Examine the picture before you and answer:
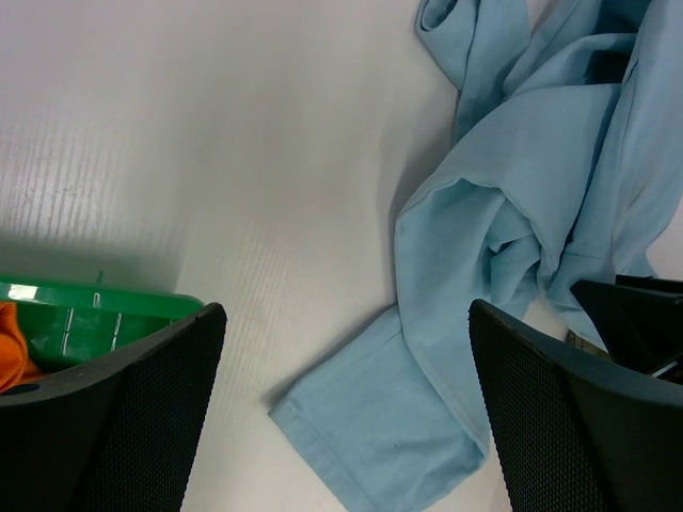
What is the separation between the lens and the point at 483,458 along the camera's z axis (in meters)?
0.44

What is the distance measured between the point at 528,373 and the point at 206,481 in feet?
1.01

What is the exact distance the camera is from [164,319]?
250 millimetres

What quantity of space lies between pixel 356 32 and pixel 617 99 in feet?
0.67

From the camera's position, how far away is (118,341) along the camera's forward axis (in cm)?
26.4

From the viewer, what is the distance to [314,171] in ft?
1.02

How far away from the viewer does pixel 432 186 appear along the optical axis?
29.0cm

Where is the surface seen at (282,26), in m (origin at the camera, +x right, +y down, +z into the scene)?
(-0.044, -0.156, 0.280)

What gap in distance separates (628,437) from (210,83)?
0.28m

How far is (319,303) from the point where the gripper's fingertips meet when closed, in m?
0.19

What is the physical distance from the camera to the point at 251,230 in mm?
298

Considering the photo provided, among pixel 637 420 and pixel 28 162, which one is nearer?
pixel 637 420

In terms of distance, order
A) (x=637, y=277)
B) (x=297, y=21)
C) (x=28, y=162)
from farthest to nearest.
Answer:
(x=637, y=277)
(x=297, y=21)
(x=28, y=162)

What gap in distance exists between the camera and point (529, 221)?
0.973 ft

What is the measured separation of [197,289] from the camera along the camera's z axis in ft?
0.95

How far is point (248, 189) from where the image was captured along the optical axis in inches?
11.47

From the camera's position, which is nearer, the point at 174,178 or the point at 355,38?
the point at 174,178

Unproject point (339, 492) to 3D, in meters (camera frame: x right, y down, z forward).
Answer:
(-0.007, 0.216, 0.382)

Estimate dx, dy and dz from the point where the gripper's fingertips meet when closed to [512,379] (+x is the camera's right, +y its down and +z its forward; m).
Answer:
(0.045, 0.013, -0.040)

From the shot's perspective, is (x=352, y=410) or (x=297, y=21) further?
(x=352, y=410)

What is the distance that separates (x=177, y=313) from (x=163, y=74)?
0.483ft

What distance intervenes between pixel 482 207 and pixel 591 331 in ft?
0.64

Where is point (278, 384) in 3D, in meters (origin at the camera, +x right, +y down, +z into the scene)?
(-0.055, 0.101, 0.333)

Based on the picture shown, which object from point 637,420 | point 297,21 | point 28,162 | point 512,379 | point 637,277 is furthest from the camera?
point 637,277

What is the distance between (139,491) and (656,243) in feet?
2.08

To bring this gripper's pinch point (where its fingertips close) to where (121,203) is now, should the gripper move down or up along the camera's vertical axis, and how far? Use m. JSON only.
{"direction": "up", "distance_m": 0.053}

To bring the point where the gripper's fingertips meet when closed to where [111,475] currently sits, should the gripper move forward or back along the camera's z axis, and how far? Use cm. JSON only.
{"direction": "back", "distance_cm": 7.0}
